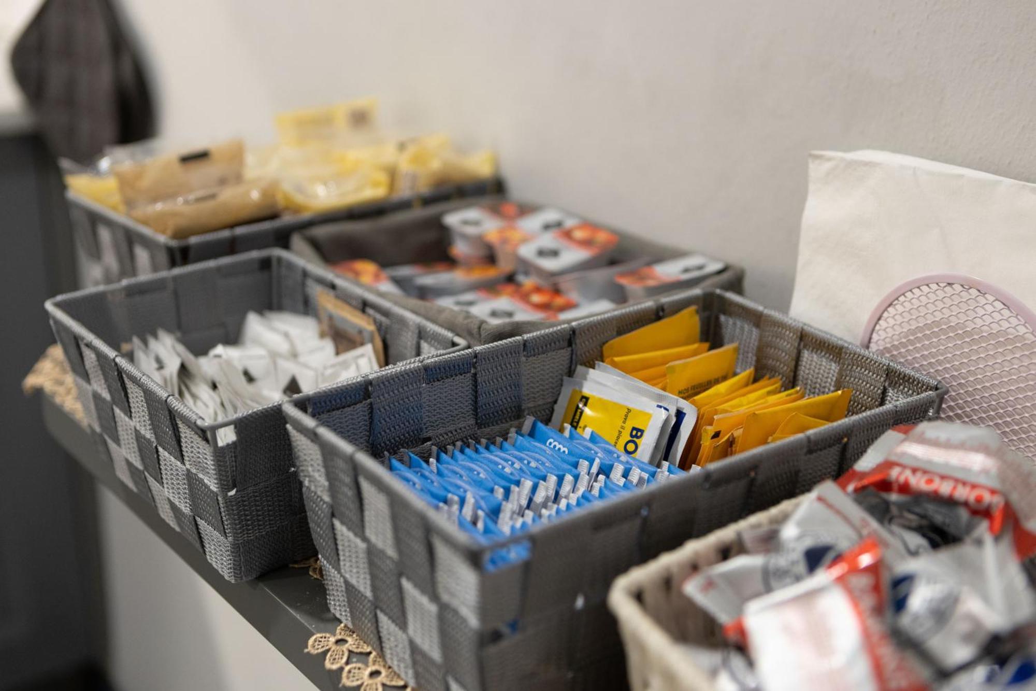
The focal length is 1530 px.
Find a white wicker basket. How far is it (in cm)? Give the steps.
Position in the image: (672, 609)
Edge pixels: (629, 679), (803, 495)
Apparent span = √((803 − 629)² + (679 − 495)²) = 253 px
Physical span ≈ 13.9 cm
Distance = focal length × physical span ÷ apparent span = 1530 × 13.9 ÷ 253 = 84.1 cm
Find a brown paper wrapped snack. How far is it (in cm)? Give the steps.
Position in the image: (210, 209)
Edge pixels: (134, 219), (275, 197)
Apparent span = √((275 − 134)² + (219 − 197)²) = 143 px
Physical span ≈ 12.1 cm
Distance = focal length × physical span ÷ apparent span = 1530 × 12.1 ÷ 143 = 129.5 cm
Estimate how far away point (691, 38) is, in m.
1.186
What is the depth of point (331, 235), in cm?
130.7
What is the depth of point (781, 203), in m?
1.157
